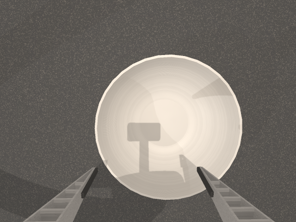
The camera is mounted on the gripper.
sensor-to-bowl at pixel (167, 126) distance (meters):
0.27
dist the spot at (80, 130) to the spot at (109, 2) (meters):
0.21
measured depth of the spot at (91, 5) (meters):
0.25
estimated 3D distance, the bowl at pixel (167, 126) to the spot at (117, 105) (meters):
0.09
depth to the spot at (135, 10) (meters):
0.25
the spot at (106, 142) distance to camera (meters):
0.22
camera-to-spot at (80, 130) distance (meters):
0.27
